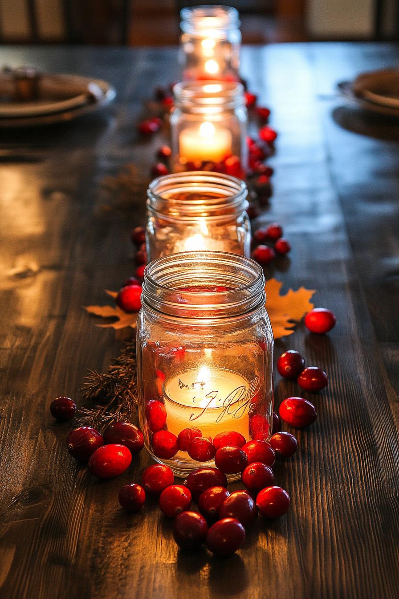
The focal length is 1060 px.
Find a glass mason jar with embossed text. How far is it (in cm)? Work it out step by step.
Location: (203, 358)
Opposite edges: (197, 467), (208, 252)
Size in pixels = √((208 - 197)² + (467 - 252)²) = 215 px
True size ≈ 12.4 cm
Distance from the camera = focal length · true size / size in pixels = 1060 · 12.4 / 215 = 61.1 cm
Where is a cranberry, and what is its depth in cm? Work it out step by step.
Location: (109, 461)
Opposite edges: (88, 469), (130, 453)
Size in pixels = √((130 - 88)² + (469 - 453)²) = 45 px
True size ≈ 2.5 cm
Distance from the camera = focal length · true size / size in pixels = 1060 · 2.5 / 45 = 58.9 cm
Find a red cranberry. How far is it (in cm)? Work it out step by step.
Location: (205, 480)
Opposite edges: (185, 486), (225, 475)
Size in pixels = √((225 - 185)² + (486 - 475)²) = 41 px
True size ≈ 2.3 cm
Distance from the camera = focal length · true size / size in pixels = 1060 · 2.3 / 41 = 59.5 cm
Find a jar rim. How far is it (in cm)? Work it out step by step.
Location: (210, 275)
Opposite edges: (143, 285), (264, 285)
Size in pixels = 264 - 143 = 121 px
True size ≈ 7.1 cm
Distance from the camera = focal length · true size / size in pixels = 1060 · 7.1 / 121 = 62.2 cm
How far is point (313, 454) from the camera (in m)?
0.622
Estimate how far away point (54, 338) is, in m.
0.756
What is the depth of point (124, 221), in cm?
99.8
